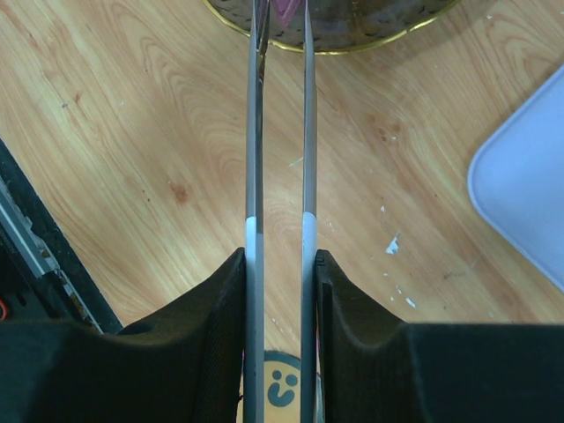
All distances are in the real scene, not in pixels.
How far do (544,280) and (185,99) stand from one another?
296mm

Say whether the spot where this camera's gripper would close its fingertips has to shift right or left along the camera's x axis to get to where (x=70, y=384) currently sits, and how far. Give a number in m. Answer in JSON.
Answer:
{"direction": "left", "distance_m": 0.021}

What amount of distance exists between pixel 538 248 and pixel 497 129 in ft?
0.273

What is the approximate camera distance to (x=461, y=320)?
10.21 inches

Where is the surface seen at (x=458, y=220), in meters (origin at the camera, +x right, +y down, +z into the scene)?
(0.123, 0.006, 0.257)

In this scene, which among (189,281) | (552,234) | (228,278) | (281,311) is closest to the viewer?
(228,278)

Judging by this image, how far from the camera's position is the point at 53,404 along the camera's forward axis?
34 millimetres

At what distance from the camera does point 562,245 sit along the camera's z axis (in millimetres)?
238

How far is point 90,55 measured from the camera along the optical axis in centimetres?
33.3

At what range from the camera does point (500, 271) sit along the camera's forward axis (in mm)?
251

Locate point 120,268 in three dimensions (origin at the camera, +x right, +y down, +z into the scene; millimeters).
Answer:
(-139, 49, 331)

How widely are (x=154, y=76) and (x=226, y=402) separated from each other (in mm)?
290

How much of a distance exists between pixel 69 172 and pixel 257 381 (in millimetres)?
304

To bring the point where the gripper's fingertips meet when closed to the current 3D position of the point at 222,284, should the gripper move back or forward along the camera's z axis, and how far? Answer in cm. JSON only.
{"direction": "back", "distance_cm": 4.5}

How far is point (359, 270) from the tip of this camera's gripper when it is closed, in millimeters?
142

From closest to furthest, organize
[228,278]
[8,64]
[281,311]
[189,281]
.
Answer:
[228,278]
[281,311]
[189,281]
[8,64]

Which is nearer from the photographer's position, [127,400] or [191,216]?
[127,400]

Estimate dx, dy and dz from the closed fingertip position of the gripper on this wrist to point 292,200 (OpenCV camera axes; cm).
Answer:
(0.7, -2.7, 14.0)

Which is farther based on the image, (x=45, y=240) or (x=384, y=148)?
(x=45, y=240)

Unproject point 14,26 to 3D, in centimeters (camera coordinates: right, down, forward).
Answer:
(-24.4, -16.9, 35.3)

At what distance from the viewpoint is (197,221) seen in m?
0.311

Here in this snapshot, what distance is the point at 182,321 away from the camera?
8.0 cm

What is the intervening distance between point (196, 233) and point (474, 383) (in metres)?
0.294

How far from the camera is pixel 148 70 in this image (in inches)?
12.52

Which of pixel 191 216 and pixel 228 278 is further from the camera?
pixel 191 216

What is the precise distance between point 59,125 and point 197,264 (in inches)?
7.06

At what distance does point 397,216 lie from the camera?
268 mm
